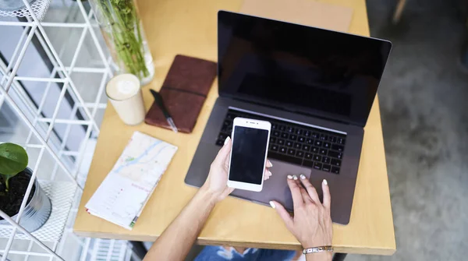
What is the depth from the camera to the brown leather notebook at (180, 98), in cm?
98.6
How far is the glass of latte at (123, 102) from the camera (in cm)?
89.3
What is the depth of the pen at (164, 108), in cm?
95.1
